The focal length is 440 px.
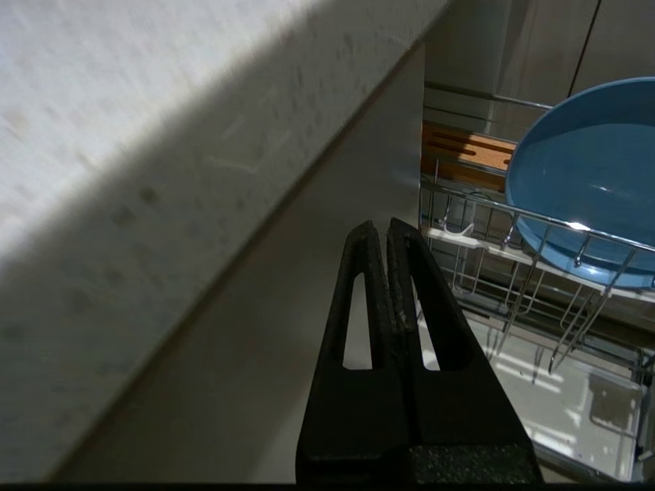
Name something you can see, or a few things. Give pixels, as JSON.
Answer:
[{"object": "slotted wooden strip", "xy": [461, 154]}, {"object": "light-blue plate", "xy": [631, 184]}]

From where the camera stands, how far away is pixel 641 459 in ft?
1.83

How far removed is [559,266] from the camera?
0.43 m

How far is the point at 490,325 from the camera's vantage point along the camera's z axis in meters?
0.69

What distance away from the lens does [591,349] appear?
2.167 feet

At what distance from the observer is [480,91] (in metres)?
0.62

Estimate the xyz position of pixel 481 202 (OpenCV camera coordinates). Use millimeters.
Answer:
(150, -42, 428)

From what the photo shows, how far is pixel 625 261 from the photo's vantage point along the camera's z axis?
1.282ft

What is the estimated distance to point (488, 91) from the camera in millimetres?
624

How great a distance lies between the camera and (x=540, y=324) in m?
0.69
